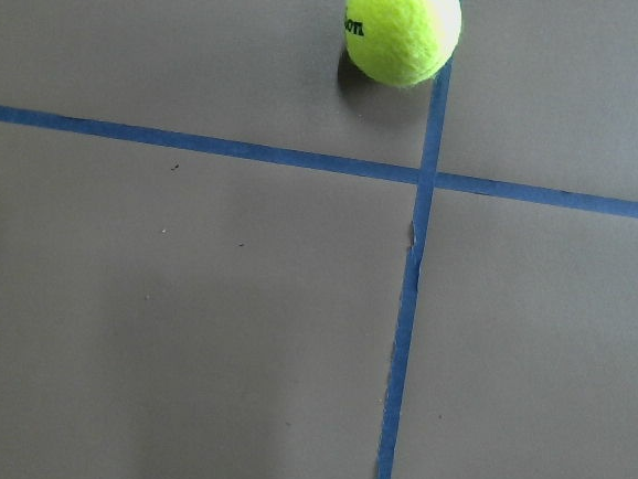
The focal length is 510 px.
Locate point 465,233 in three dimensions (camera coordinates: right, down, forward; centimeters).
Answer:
(9.3, -0.4, 32.3)

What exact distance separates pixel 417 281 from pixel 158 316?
0.165 meters

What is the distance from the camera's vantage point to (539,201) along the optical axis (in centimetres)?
32.2

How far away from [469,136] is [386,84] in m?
0.066

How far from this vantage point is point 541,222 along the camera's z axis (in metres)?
0.322

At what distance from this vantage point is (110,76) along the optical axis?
12.91 inches

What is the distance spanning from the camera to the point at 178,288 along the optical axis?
32.3cm

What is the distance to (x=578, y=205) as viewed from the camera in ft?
1.057

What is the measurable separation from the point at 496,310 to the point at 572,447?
9.7 cm

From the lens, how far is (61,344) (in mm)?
323

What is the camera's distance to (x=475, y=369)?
1.050 feet

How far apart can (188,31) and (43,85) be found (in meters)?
0.099

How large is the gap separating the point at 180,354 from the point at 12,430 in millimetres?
116

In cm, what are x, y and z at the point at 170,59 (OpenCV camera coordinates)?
(-9.5, -11.6, 32.8)

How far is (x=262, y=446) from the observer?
0.320 metres

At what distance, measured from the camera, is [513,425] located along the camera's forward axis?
31.9cm

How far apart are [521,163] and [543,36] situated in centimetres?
8.3

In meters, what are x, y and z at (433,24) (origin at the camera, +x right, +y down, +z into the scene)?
(0.060, -0.112, 0.265)
